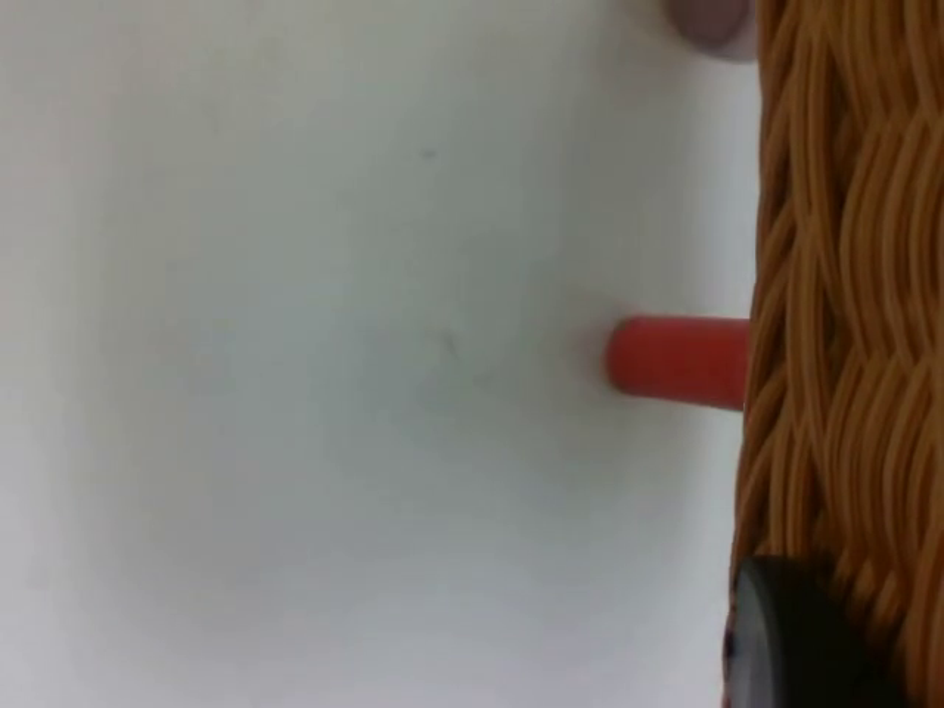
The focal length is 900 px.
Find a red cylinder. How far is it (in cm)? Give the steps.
Location: (689, 360)
Opposite edges: (674, 399), (679, 317)
Size in the image = sqrt((679 - 674)^2 + (399 - 317)^2) = 82 px
Physical size: about 2.7 cm
Depth = focal length * physical size / size in the image = 900 * 2.7 / 82 = 29.6 cm
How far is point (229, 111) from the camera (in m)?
0.245
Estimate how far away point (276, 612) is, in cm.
25.8
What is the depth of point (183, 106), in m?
0.239
